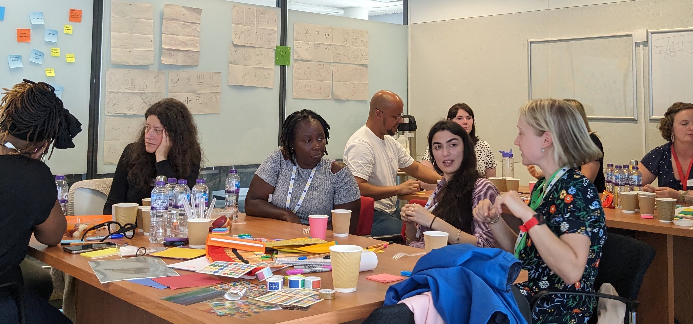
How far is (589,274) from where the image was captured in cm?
222

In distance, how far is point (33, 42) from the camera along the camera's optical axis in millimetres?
4175

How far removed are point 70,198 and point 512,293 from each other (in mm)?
2901

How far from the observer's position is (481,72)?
6.17m

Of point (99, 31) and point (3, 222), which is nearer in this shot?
point (3, 222)

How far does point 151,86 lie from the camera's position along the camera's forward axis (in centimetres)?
474

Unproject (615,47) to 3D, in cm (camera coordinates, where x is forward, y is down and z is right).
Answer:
(536, -96, 224)

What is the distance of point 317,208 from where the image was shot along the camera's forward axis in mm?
3393

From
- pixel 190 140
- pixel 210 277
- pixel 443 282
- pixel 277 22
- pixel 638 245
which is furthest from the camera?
pixel 277 22

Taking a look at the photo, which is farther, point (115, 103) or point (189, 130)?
point (115, 103)

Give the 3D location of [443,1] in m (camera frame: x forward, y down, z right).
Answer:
(6.42, -1.60, 0.96)

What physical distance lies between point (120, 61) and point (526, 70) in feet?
11.5

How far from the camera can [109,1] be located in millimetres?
4526

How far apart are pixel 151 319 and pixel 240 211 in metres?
2.86

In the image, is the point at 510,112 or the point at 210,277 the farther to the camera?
the point at 510,112

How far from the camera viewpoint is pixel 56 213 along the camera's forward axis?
2.36 metres

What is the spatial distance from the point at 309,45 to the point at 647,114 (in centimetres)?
291

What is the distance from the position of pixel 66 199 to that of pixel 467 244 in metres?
2.44

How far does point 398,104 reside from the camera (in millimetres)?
4784

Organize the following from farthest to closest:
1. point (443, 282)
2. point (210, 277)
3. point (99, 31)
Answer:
point (99, 31)
point (210, 277)
point (443, 282)

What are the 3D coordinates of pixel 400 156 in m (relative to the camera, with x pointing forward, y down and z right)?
(4.85, -0.04, 0.41)

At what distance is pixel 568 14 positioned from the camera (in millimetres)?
5595

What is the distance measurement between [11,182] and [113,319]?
67cm
